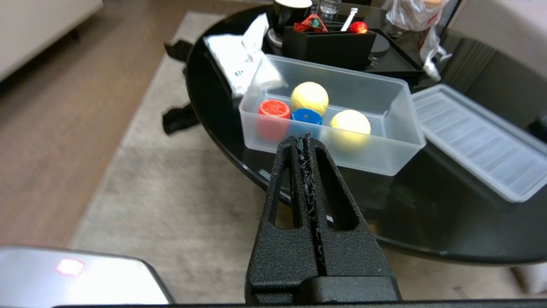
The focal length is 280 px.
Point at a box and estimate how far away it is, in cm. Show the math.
Position in the image: (375, 158)
Edges: (243, 98), (421, 133)
Apparent span = √((421 - 243)² + (133 - 98)²) = 181 px
Physical span ≈ 25.3 cm
Depth = focal length · physical span / apparent span = 280 · 25.3 / 181 = 39.1 cm
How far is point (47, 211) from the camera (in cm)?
75.9
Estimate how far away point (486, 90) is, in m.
0.637
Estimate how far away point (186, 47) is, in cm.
134.7
